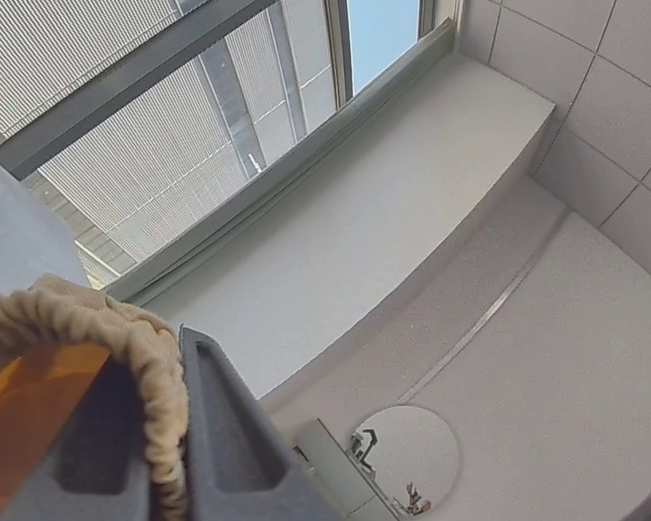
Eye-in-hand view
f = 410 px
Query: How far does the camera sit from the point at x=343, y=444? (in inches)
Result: About 101.6 in.
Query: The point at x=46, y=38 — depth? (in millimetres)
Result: The camera is 941 mm from the point at x=46, y=38.
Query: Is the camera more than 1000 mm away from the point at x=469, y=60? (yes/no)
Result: Yes
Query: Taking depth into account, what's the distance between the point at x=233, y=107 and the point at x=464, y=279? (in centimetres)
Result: ~194.2 cm
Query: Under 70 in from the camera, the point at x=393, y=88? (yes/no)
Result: No
